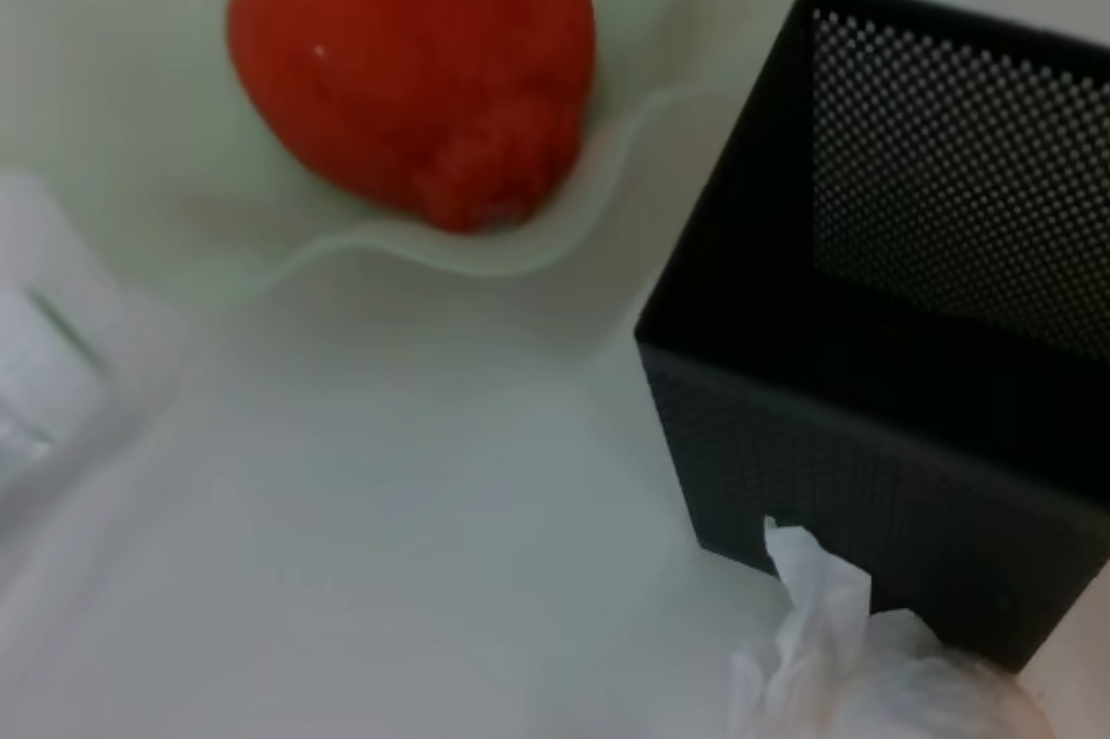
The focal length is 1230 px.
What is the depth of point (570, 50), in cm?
29.1
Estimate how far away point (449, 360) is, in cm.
29.6
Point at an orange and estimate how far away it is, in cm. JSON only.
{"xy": [417, 29], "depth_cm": 27.5}
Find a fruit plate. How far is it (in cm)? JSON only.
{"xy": [143, 233], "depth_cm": 28.1}
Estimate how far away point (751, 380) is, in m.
0.171
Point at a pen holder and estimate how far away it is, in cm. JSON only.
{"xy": [957, 407], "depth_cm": 27.1}
